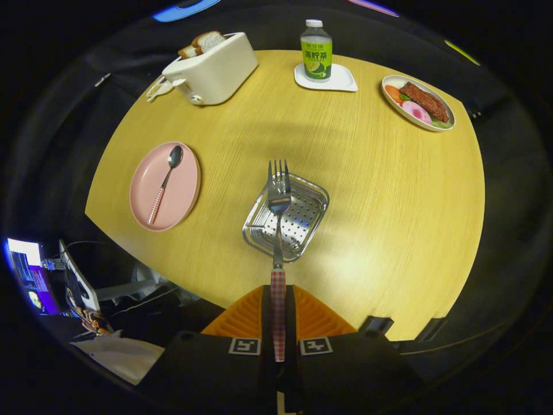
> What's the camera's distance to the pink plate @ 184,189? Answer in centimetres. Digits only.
34.8
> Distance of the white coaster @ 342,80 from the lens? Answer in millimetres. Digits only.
324
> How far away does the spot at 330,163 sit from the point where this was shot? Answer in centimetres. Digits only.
30.9
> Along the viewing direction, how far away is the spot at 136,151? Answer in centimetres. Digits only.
40.8
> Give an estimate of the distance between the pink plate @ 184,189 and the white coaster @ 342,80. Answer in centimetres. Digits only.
45.0
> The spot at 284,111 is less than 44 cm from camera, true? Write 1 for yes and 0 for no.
1
